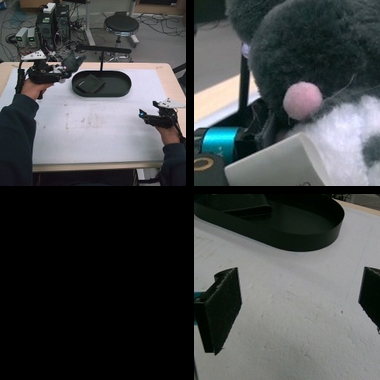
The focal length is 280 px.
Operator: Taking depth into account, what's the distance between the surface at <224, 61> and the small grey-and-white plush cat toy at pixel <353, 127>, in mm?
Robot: 1874 mm
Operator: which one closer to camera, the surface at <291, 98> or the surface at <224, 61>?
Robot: The surface at <291, 98>
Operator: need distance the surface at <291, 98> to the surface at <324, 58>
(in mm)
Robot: 16 mm
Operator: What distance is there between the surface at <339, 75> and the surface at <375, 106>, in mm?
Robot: 14 mm
